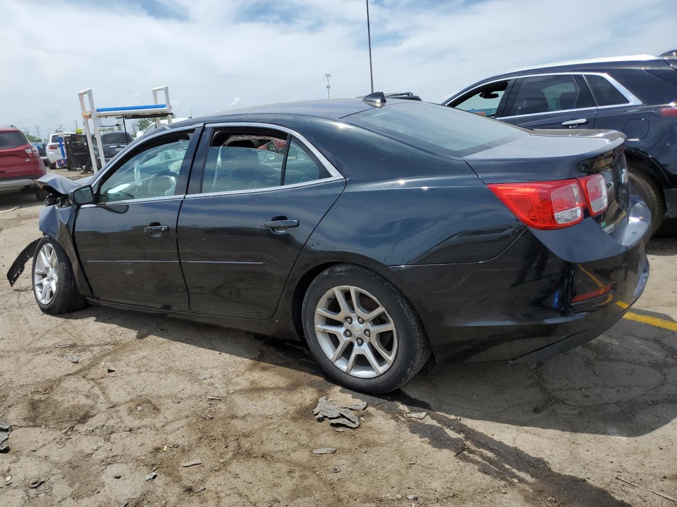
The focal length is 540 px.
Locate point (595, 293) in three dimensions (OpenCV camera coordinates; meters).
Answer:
(1.18, 0.18, 2.51)

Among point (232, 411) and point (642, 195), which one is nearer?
point (232, 411)

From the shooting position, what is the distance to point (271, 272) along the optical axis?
10.3 ft

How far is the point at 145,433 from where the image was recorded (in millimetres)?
2846

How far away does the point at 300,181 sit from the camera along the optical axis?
10.0 feet

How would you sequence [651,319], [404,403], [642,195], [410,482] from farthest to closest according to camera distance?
[642,195], [651,319], [404,403], [410,482]

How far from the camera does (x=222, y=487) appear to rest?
2.38 metres

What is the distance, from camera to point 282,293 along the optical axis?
125 inches

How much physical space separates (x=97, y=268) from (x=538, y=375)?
3.24 m

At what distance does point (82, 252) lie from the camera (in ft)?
14.0

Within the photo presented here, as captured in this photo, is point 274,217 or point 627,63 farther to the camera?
point 627,63

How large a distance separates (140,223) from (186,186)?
493 millimetres

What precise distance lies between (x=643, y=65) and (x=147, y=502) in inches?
215

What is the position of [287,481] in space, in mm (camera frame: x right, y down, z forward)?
(-222, 1002, 2387)

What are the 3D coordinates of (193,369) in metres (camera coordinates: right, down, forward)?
(-0.94, 0.76, 3.55)

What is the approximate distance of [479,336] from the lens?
2600 mm

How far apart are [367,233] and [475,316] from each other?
2.16 feet

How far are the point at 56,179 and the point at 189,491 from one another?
3.34m

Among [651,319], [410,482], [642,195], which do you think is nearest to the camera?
[410,482]

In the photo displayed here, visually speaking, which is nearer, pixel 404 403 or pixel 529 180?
pixel 529 180

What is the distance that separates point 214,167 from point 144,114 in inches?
473

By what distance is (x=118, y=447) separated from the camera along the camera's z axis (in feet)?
8.97

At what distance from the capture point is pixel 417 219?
2596mm
